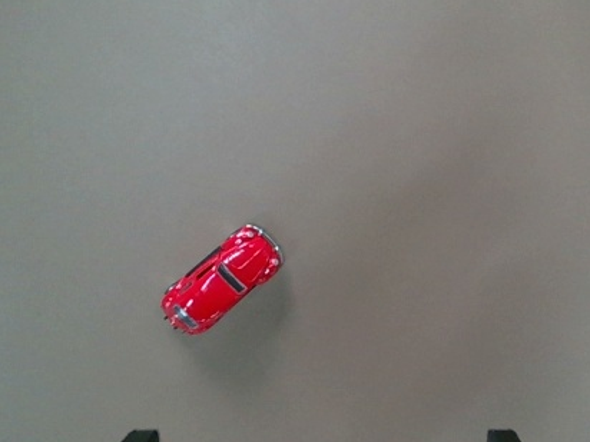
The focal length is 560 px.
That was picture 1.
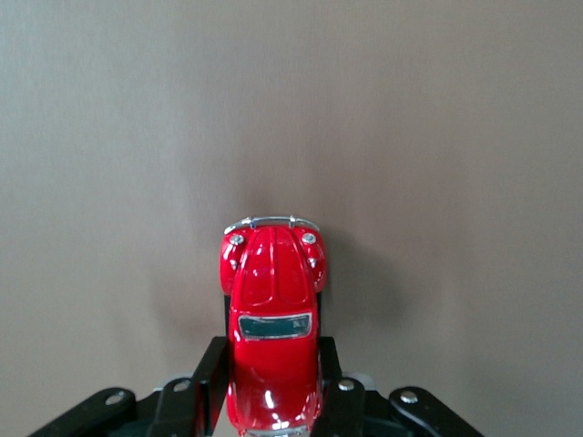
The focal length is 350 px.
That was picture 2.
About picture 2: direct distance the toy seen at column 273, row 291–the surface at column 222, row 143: 0.065 m.
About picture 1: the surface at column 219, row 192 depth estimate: 0.469 m.
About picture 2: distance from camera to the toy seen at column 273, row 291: 0.136 m.
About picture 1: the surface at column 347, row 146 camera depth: 0.460 m.
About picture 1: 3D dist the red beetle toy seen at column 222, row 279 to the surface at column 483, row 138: 0.246 m.
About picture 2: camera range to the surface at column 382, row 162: 0.155 m.
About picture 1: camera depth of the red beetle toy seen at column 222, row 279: 0.448 m.
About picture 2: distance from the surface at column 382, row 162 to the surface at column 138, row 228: 0.109 m.
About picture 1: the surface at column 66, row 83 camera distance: 0.446 m.
